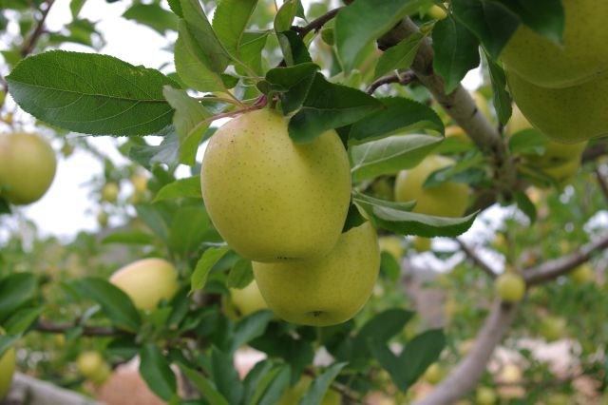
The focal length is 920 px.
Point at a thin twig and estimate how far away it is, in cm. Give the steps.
Position in the image: (392, 79)
Endpoints: (366, 90), (415, 74)
Span in pixels = √((415 − 366)² + (90 − 74)²) = 52 px
Real span ≈ 3.2 cm
Distance = focal length × real span / span in pixels = 920 × 3.2 / 52 = 56.6 cm
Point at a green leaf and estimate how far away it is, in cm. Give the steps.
Position in the image: (92, 94)
Endpoints: (7, 79), (172, 109)
Span in pixels = √((172 − 7)² + (109 − 79)²) = 168 px
Real span ≈ 8.9 cm
Distance = focal length × real span / span in pixels = 920 × 8.9 / 168 = 48.7 cm
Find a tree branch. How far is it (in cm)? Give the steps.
Position in the image: (458, 107)
Endpoints: (395, 26), (515, 189)
Span in pixels = √((515 − 395)² + (189 − 26)²) = 202 px
Real span ≈ 13.4 cm
Distance = focal length × real span / span in pixels = 920 × 13.4 / 202 = 61.0 cm
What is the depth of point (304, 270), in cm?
51.7
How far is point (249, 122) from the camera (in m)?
0.47
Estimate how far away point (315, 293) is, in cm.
51.9
